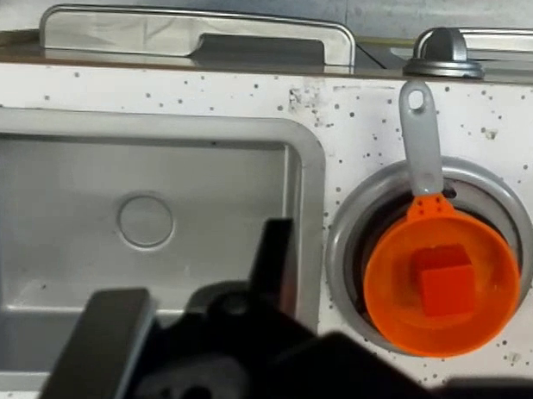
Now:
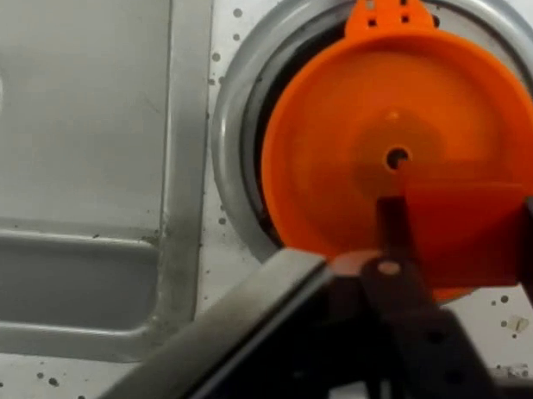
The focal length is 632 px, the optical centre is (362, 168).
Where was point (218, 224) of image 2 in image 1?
[328, 309]
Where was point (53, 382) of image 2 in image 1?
out of view
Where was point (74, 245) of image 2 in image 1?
hidden
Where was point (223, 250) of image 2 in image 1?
[332, 324]
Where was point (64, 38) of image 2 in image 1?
[214, 188]
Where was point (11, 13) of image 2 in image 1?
[181, 175]
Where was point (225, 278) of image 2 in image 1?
hidden
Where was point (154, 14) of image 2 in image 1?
[271, 169]
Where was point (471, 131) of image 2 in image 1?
[477, 256]
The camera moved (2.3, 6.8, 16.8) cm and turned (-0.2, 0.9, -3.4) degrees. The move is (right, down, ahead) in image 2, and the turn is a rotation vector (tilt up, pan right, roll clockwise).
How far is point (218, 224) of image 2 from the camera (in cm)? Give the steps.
Same point in image 1: (328, 309)
Lens distortion: small
Corrected for the turn = (328, 309) rotated by (0.2, -0.9, 3.4) degrees = (310, 304)
Parallax in x = 310 - 218 = 92 px
Pixels from centre = 310 - 362 = -52 px
Depth = (focal length · move right - pixels from centre · move ahead) / parallax = (632 · 2.3 - (-52) · 16.8) / 92 = (1453.6 - (-873.6)) / 92 = 2327.2 / 92 = 25.3 cm
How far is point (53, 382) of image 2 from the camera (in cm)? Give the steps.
Same point in image 1: out of view, so can't triangulate
Depth by eye ≈ 26.5 cm
